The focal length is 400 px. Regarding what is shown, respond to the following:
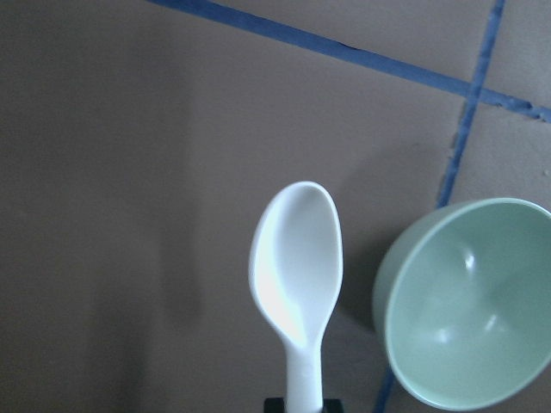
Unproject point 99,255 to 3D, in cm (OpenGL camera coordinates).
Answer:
(-10.2, -2.7, -23.1)

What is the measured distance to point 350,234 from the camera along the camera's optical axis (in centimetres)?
26.4

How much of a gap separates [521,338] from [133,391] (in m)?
0.252

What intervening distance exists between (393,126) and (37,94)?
0.208 m

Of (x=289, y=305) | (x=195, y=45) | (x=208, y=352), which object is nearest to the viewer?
(x=289, y=305)

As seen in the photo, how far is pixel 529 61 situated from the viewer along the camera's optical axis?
0.909ft

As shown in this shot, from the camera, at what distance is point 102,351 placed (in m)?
0.240

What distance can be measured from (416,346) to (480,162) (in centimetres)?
13.4

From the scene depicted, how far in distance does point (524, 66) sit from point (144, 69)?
25.3 cm

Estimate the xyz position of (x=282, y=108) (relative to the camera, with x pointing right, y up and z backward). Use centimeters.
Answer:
(0.4, 6.1, -24.2)

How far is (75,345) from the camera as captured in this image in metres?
0.236

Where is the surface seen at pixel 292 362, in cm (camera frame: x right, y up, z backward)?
(0.6, -5.4, -14.1)

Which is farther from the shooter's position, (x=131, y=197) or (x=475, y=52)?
(x=475, y=52)

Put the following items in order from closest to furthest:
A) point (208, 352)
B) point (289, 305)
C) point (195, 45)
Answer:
1. point (289, 305)
2. point (195, 45)
3. point (208, 352)

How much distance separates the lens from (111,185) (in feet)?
0.746

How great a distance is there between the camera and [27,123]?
0.213 m

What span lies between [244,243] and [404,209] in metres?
0.110

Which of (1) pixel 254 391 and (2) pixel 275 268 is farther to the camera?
(1) pixel 254 391

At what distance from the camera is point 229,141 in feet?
0.781

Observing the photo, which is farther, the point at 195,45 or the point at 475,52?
the point at 475,52

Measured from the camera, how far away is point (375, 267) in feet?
0.894

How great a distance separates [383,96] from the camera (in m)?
0.256

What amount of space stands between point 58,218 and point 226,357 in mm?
132
